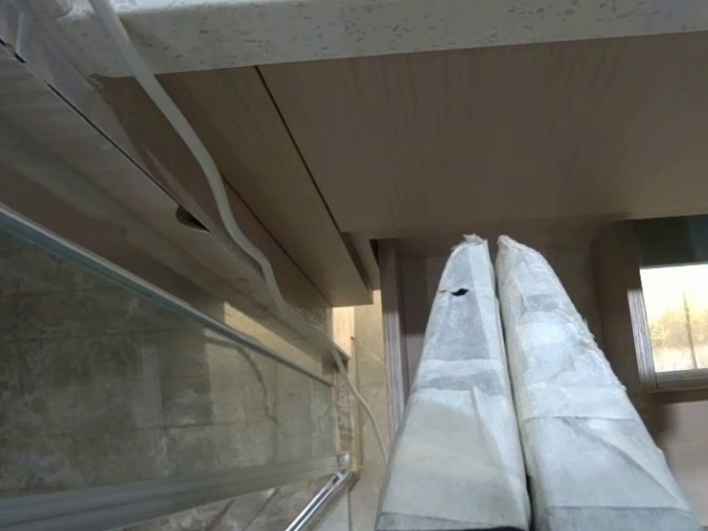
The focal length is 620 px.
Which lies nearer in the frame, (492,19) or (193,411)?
(492,19)

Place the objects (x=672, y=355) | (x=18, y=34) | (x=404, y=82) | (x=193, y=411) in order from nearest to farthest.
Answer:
(x=18, y=34) < (x=404, y=82) < (x=193, y=411) < (x=672, y=355)

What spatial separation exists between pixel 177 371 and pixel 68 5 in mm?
235

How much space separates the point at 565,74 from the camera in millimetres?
297

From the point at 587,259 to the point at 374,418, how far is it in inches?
16.08

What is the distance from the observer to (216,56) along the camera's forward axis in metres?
0.247

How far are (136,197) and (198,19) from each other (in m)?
0.133

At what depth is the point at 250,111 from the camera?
332mm

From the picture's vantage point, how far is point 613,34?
9.72 inches

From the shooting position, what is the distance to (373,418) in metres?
0.919

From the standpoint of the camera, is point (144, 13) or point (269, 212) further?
point (269, 212)

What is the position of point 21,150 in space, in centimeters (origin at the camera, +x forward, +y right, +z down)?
(27.5, -13.7, -4.7)

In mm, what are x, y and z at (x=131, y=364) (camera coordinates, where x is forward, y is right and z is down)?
(353, -122, 55)

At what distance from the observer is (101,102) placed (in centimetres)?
26.8

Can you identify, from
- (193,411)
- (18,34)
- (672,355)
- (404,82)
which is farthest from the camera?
(672,355)

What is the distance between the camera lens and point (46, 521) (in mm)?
264

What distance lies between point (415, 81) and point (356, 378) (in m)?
0.670

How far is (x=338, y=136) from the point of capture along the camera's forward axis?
0.364m

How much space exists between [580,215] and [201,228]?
31.4 centimetres

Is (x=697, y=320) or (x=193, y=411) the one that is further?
(x=697, y=320)

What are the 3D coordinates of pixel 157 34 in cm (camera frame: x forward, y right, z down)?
(23.8, -7.1, -8.4)

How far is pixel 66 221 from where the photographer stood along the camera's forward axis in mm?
309

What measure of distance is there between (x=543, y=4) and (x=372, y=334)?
735 millimetres
